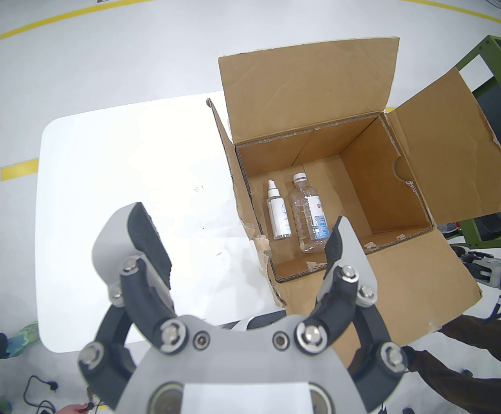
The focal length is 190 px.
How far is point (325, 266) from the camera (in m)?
0.284
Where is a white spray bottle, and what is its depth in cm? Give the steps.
Position in the image: (278, 216)
Edge pixels: (271, 180), (283, 238)
Span in the image = sqrt((283 - 271)^2 + (238 - 180)^2) = 59 px
True span: about 13.7 cm
Depth = focal length * true span / span in the image = 190 * 13.7 / 59 = 44.1 cm
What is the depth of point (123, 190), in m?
0.452
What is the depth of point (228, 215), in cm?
45.4
